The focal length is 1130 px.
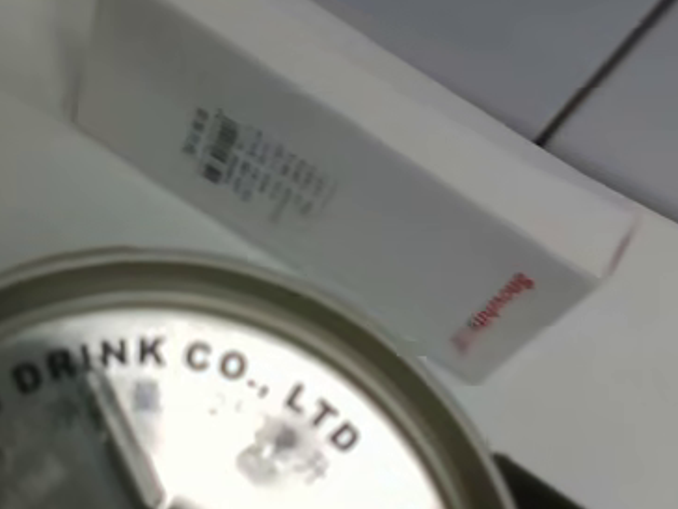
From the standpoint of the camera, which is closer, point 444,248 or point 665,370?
point 444,248

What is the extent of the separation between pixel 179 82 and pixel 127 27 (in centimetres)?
2.0

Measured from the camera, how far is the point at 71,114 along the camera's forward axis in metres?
0.348

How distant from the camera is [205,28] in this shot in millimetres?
280

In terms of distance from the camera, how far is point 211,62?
287 millimetres

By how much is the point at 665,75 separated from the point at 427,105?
0.298 ft

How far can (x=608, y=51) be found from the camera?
34.2cm

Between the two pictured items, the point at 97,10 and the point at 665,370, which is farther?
the point at 665,370

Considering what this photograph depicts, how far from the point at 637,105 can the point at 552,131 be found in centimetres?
3.3

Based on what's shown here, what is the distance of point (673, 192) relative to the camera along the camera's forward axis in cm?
38.6

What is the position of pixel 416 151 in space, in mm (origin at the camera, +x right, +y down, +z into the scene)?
(19, -25, 281)

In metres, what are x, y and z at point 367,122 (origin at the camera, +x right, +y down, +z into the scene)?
(0.007, -0.032, 0.281)

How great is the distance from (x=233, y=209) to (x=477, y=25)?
0.093 meters

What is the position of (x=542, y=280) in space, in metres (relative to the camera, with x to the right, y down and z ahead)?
(0.051, 0.007, 0.290)

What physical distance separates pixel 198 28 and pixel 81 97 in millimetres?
66

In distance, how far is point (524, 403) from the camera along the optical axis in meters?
0.355

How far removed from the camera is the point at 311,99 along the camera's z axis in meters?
0.281

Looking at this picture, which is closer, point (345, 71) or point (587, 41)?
point (345, 71)

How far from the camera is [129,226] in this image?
1.108 ft

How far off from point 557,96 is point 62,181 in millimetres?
156

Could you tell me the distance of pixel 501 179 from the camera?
11.16 inches
